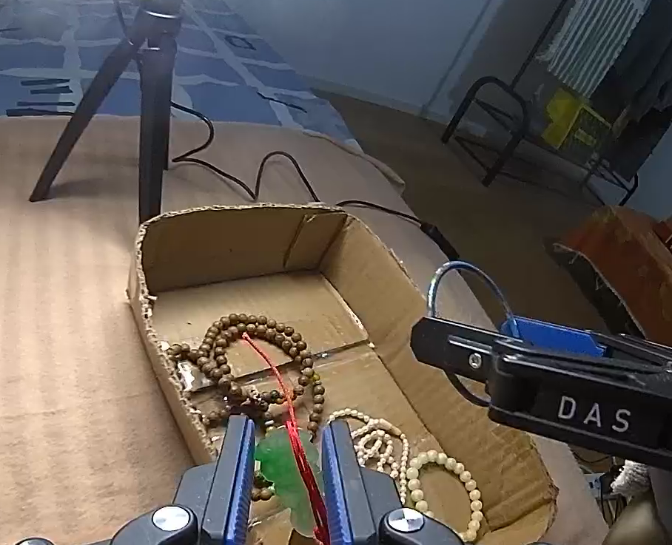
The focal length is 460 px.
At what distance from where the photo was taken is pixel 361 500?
3.30 inches

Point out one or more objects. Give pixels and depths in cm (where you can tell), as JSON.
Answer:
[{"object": "green jade pendant", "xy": [283, 478]}, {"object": "cardboard box", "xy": [209, 234], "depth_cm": 28.2}, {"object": "ring light tripod", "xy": [150, 95]}, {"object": "red cord", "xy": [294, 435]}]

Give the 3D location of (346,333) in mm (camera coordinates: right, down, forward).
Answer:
(8, 44, 330)

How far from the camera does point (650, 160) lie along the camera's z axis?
234.7cm

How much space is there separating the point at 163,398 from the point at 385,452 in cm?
13.8

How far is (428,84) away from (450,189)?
714mm

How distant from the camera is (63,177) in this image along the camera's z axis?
33.3 centimetres

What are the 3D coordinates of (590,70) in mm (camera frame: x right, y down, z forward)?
(1158, -920, 1668)

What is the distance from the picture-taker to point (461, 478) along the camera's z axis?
271 millimetres

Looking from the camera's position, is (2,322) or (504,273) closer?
(2,322)

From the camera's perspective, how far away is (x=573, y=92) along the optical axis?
1.776 m

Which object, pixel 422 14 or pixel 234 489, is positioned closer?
pixel 234 489

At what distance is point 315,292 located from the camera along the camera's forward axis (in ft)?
1.140

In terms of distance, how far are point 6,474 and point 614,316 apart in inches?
66.47

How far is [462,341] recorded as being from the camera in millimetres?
162

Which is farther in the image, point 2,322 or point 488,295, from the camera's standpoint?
point 488,295

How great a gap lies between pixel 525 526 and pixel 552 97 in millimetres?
2119

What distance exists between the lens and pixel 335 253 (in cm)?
35.5
